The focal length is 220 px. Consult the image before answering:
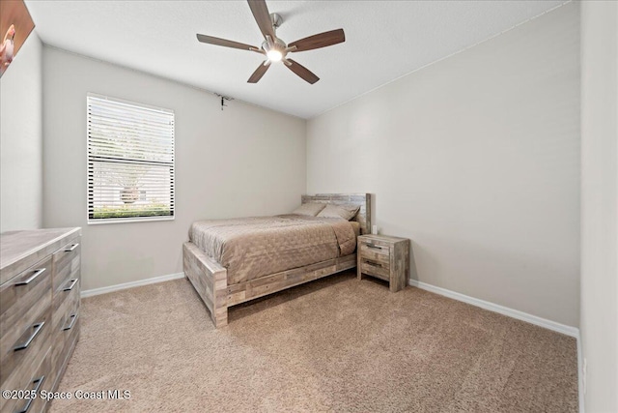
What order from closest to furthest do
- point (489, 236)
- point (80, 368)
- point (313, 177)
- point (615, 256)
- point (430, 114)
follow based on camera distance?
point (615, 256)
point (80, 368)
point (489, 236)
point (430, 114)
point (313, 177)

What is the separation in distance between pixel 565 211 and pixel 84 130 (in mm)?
4811

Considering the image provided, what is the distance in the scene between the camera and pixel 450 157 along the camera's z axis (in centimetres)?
251

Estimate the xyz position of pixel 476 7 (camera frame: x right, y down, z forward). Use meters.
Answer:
(1.40, -1.66, 1.87)

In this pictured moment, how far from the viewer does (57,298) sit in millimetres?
1253

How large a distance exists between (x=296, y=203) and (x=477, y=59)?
3351 millimetres

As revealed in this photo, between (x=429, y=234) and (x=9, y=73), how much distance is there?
13.3 ft

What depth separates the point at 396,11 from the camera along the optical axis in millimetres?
1920

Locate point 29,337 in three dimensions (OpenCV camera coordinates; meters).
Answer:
(-1.15, 0.54, 0.93)

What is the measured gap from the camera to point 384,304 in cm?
236

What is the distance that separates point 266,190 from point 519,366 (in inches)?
145

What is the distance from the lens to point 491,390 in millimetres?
1312

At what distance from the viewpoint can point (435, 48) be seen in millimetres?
2402

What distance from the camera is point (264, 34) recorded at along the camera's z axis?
1.82m

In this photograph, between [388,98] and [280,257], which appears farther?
[388,98]

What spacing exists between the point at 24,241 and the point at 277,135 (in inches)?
138

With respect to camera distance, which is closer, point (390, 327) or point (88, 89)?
point (390, 327)

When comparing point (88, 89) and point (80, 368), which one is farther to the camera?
point (88, 89)

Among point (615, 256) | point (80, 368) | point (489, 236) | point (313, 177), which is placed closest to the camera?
point (615, 256)

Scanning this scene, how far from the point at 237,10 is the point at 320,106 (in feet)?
7.27

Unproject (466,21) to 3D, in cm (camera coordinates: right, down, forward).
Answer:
(143, -166, 203)

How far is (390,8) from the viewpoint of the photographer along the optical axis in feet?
6.21

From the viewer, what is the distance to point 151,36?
221 centimetres
